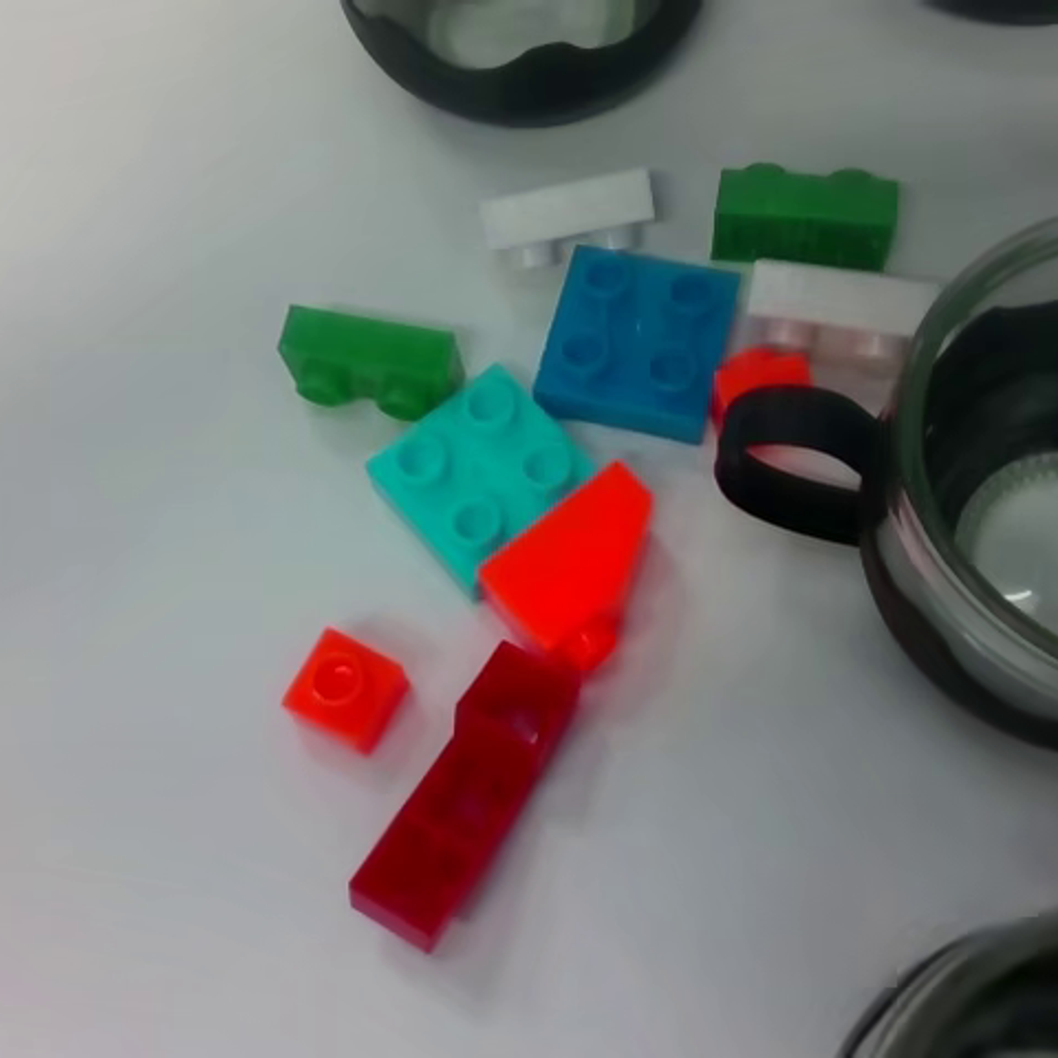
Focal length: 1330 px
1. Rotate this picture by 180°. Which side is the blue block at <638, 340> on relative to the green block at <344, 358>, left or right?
Left
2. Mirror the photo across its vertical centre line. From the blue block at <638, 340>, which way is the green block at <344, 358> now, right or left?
Right
